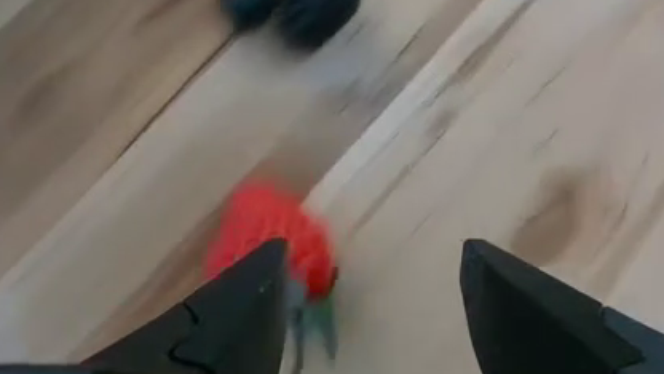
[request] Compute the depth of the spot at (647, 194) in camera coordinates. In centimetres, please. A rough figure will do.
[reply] around 17 centimetres
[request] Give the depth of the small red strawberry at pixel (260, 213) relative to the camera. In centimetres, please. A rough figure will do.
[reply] around 13 centimetres
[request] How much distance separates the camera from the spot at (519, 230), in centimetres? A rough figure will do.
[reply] around 16 centimetres
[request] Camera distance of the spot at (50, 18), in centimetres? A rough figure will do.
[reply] around 13 centimetres
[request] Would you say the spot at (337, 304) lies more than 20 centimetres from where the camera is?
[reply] no
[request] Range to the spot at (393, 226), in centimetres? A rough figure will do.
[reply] around 15 centimetres
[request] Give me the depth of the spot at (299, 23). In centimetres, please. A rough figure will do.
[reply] around 13 centimetres
